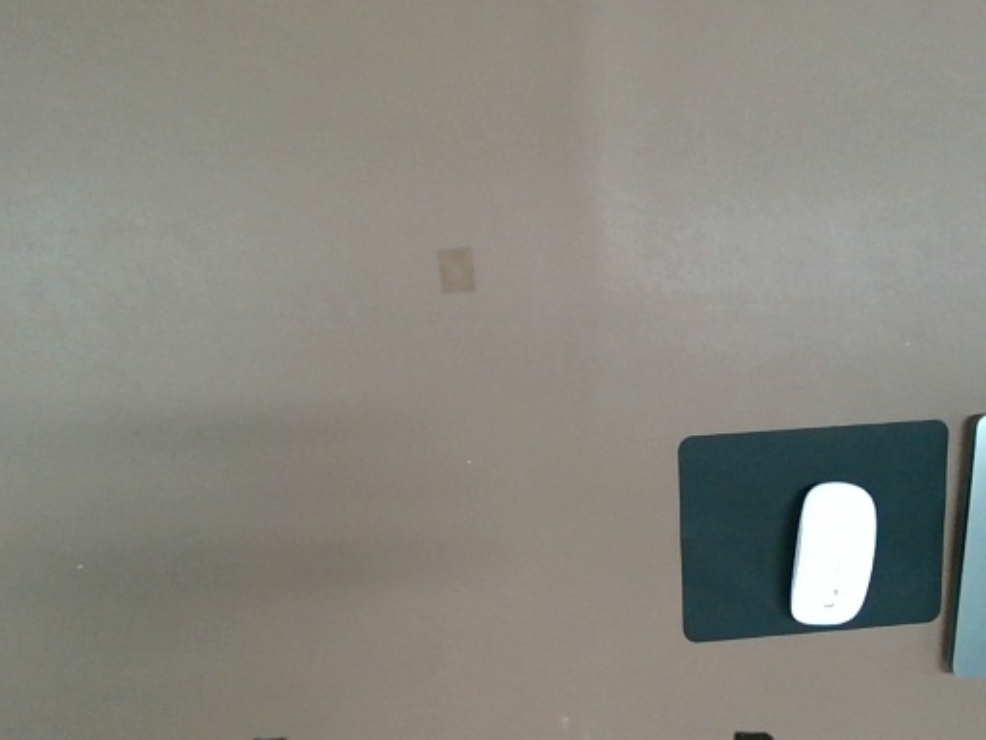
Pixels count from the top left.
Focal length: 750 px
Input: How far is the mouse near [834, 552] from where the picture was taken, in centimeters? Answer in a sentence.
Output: Along the camera's viewing axis, the mouse near [834, 552] is 55.7 cm out.
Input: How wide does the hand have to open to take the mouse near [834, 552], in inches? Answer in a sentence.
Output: The mouse near [834, 552] measures 2.4 in across.
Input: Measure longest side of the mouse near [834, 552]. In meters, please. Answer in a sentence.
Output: Based on the photo, the length of the mouse near [834, 552] is estimated at 0.111 m.
